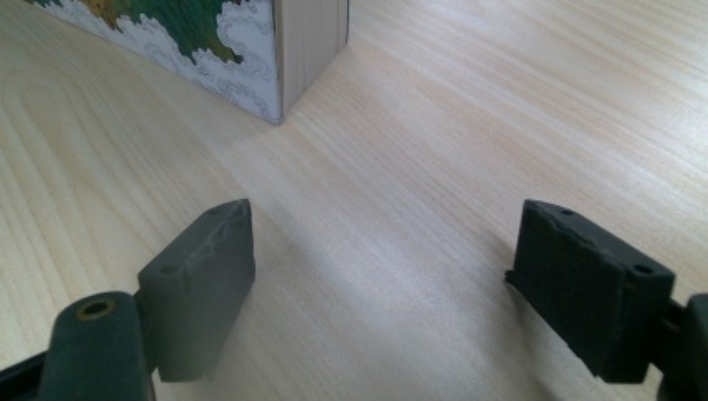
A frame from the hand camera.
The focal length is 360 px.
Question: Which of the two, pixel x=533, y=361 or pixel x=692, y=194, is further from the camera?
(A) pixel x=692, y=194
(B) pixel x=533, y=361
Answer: (A)

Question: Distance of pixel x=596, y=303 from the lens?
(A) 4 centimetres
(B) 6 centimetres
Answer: (B)

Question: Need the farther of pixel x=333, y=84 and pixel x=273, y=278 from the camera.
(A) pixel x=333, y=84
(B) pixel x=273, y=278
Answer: (A)

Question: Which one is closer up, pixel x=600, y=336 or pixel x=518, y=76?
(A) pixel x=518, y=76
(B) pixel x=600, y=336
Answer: (B)

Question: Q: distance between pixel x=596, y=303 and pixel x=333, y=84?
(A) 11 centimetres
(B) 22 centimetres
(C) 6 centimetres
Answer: (A)

